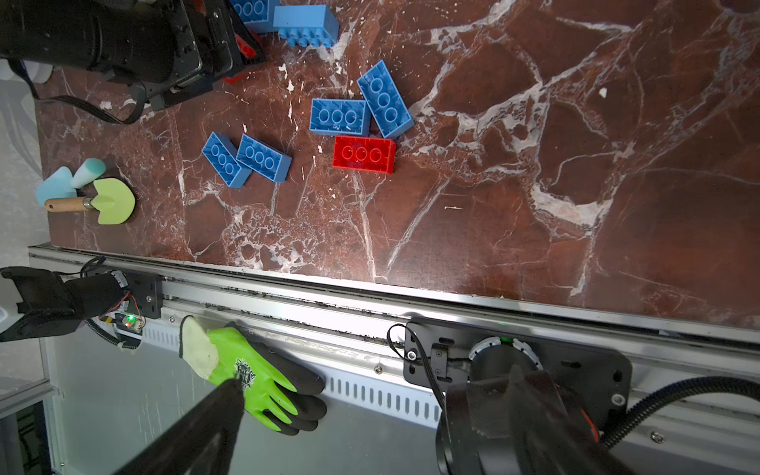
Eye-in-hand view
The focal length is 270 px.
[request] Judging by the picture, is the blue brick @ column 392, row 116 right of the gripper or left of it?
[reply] Right.
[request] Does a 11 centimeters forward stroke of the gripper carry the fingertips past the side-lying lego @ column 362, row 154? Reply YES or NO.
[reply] NO.
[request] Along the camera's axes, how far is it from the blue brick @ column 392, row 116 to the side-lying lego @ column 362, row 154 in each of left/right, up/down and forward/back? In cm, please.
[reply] Left by 3.0 centimeters / down by 3.3 centimeters / forward by 1.3 centimeters.
